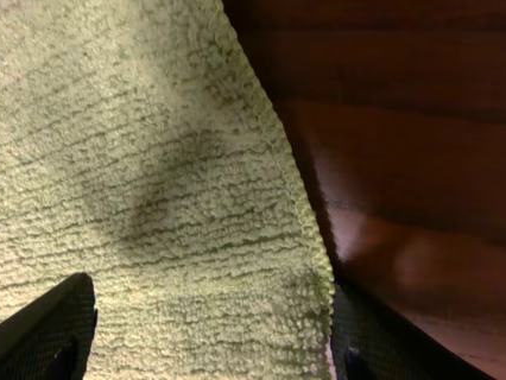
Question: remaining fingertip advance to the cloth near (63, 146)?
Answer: 2.5 centimetres

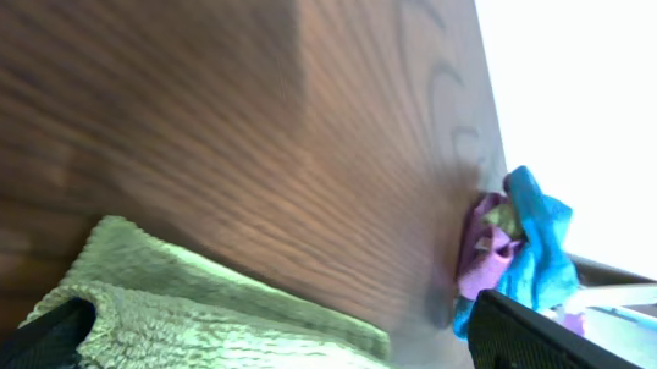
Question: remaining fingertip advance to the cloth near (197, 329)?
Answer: 1.8 centimetres

